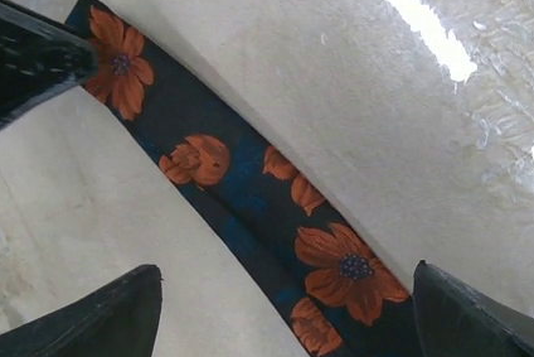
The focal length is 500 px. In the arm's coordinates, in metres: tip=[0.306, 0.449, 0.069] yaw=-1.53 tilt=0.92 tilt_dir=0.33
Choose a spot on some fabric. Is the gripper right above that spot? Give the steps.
Fabric: pixel (348, 310)
Where the gripper would land: (327, 260)
Gap right in the image ≈ 0.008 m
Gap up in the image ≈ -0.019 m
Image right, in the arm's axes = (cos(yaw), sin(yaw)) = (cos(-1.53), sin(-1.53)) = (0.041, -0.999)
Image up, in the arm's axes = (-sin(yaw), cos(yaw)) = (0.999, 0.041)
Move = gap right · image right + gap up · image up = 0.008 · (0.041, -0.999) + (-0.019) · (0.999, 0.041) = (-0.019, -0.009) m
Target = tip + move = (0.306, 0.449) + (-0.019, -0.009) = (0.287, 0.440) m
Length of the move = √((-0.019)² + (-0.009)²) = 0.021 m
Lined up (within 0.02 m)? 0.021 ≥ 0.02, so no
